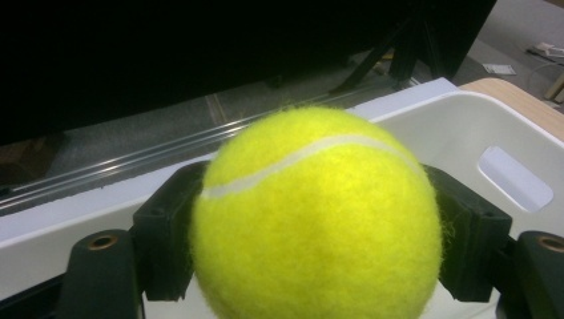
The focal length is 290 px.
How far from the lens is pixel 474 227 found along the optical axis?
7.0cm

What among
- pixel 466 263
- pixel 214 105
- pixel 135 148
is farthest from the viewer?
pixel 214 105

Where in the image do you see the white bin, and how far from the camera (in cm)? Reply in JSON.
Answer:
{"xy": [459, 129], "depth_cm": 18.3}

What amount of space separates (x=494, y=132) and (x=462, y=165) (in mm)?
31

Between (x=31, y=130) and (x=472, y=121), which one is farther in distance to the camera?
(x=31, y=130)

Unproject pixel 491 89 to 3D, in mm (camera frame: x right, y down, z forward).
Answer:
(264, -88, 359)

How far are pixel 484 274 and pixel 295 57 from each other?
4.046ft

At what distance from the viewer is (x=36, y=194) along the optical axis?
106.5 centimetres

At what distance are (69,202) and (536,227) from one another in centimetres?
31.5

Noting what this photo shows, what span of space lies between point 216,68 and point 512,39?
174.4 cm

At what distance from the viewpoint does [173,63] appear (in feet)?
3.346

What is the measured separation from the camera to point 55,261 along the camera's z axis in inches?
4.97

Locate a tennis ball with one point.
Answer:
(318, 217)

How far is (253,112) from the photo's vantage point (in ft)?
4.366

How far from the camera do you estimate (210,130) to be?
1.254 m

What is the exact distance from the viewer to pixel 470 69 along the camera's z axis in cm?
150.4

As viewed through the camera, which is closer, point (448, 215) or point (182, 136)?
point (448, 215)

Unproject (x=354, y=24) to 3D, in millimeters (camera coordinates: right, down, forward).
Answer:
(305, -562, 1190)

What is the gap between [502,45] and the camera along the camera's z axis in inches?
64.54
